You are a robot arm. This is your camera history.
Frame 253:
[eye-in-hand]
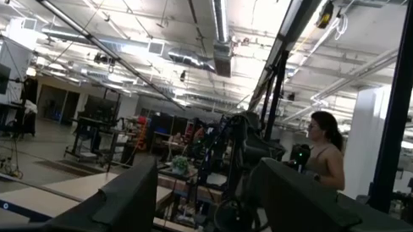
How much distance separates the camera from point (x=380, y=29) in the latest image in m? 3.30
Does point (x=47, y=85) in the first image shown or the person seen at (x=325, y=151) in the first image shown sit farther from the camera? point (x=47, y=85) in the first image shown
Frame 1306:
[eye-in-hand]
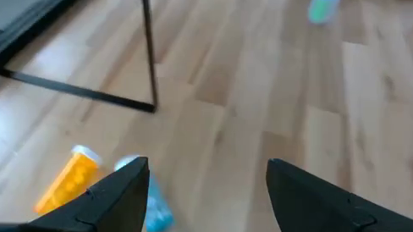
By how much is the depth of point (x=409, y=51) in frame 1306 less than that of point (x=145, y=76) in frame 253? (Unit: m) 4.79
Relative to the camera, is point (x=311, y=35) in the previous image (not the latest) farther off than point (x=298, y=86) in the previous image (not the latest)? No
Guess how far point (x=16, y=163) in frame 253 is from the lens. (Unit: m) 3.54
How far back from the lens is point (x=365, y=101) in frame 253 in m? 4.29
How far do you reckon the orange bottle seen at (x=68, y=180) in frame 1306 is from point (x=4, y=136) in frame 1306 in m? 0.10
